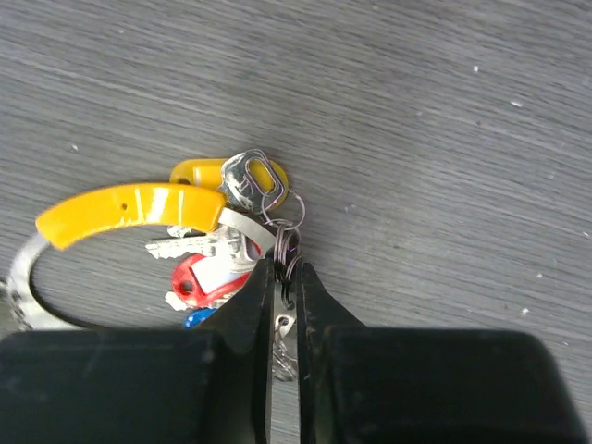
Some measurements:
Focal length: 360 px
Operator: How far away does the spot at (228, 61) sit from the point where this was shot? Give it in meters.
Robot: It's about 0.139 m away.
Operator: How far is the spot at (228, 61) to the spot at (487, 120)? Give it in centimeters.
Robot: My estimate is 10.4 cm.
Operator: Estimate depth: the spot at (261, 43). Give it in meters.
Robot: Maybe 0.137 m.
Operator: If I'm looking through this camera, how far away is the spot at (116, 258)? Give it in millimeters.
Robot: 160 mm from the camera.
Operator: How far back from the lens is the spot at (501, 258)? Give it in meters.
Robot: I'd say 0.156 m.
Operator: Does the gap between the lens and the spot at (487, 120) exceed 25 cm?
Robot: No.
